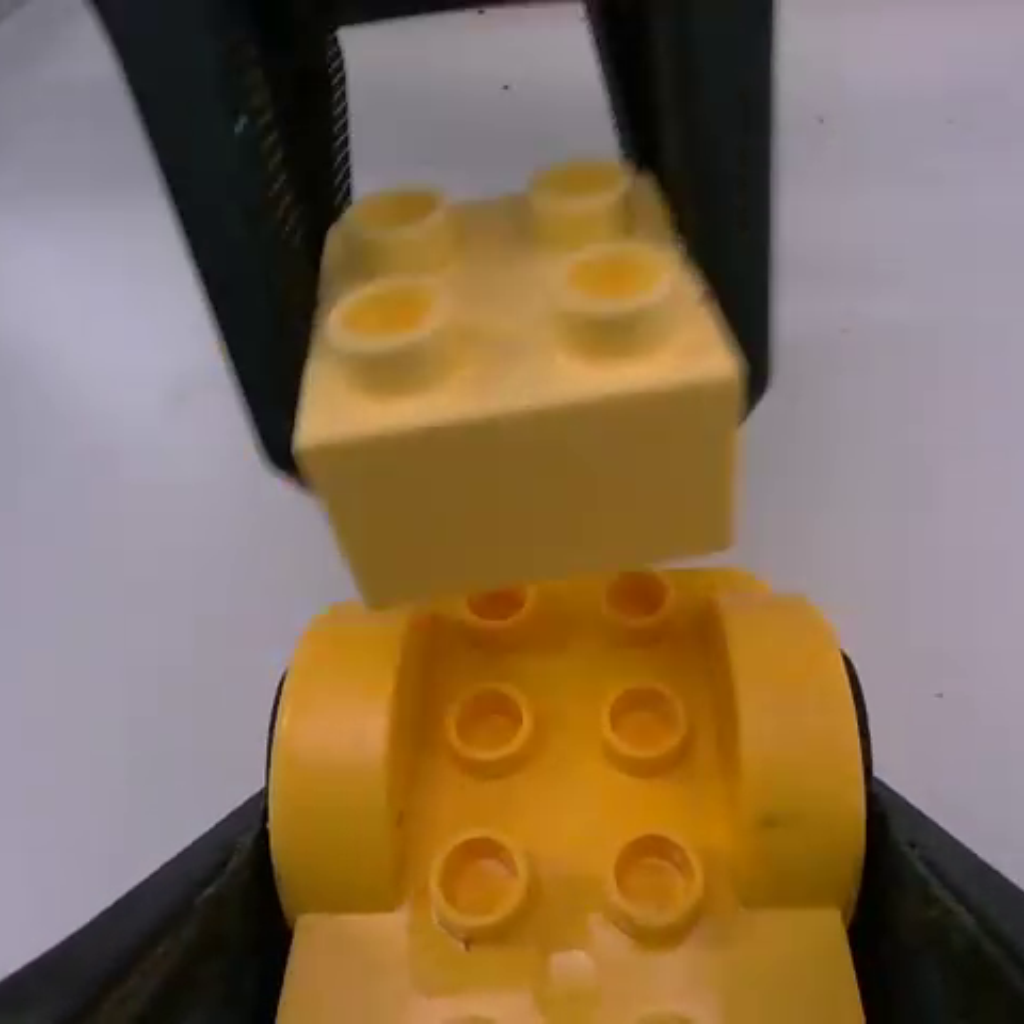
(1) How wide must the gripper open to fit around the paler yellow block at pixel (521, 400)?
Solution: Around 3.3 centimetres across.
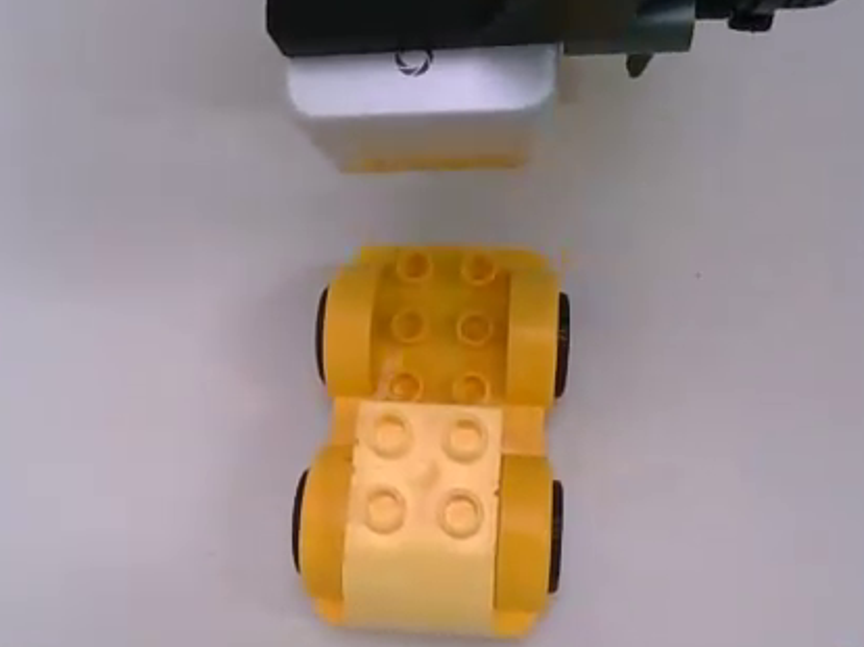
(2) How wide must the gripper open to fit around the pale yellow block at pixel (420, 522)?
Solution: Around 3.2 centimetres across.
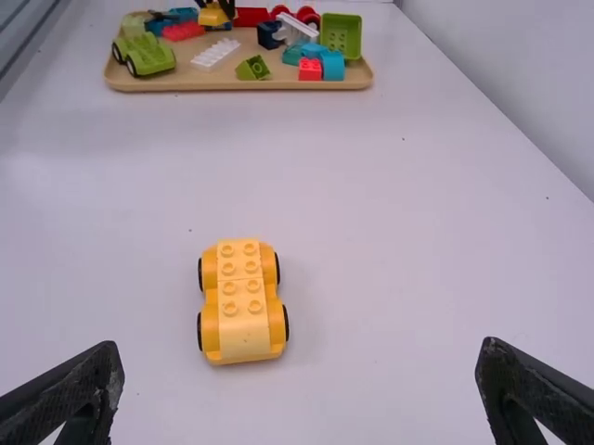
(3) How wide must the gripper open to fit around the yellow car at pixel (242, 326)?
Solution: Around 5.1 centimetres across.
